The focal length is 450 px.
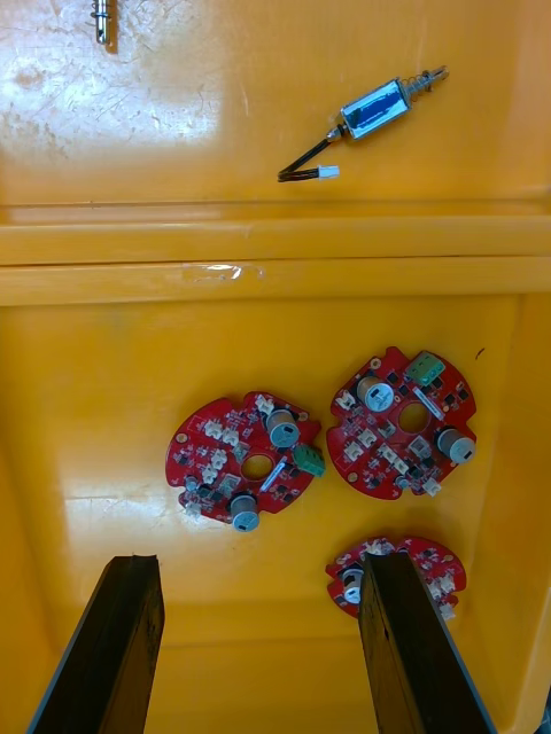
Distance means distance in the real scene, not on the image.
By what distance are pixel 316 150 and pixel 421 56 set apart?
64mm

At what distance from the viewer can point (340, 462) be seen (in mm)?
270

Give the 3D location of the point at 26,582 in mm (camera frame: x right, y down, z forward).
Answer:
(-156, 149, 294)

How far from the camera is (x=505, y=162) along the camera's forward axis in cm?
22.4

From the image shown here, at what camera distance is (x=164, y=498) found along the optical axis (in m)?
0.28

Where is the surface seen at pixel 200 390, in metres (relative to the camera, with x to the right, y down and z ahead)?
(-0.037, 0.020, 0.259)

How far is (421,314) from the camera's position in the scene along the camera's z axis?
0.815 feet

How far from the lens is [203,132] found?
21.5 centimetres

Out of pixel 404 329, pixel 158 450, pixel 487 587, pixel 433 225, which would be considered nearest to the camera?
pixel 433 225

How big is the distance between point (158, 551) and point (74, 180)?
23.1 cm

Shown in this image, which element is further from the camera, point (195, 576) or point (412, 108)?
point (195, 576)

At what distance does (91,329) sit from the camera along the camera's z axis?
245 mm

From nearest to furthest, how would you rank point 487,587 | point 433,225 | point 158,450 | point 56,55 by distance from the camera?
point 433,225 → point 56,55 → point 158,450 → point 487,587

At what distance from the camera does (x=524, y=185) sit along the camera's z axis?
0.23 meters

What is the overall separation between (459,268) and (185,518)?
0.722 feet

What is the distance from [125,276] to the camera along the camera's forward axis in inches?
6.80

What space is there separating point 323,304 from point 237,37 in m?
0.13

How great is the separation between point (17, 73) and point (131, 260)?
11.8 centimetres

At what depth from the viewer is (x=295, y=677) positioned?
1.013 feet

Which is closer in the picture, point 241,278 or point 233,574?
point 241,278

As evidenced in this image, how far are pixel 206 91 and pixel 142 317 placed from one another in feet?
0.38

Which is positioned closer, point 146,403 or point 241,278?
point 241,278

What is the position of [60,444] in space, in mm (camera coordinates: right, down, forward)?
(-122, 53, 269)
